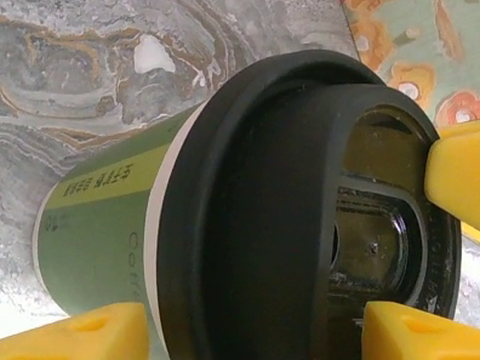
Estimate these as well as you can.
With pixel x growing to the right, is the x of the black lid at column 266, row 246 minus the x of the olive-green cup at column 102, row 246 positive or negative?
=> Positive
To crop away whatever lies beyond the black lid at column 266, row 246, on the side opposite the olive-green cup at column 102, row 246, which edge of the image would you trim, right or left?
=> Right
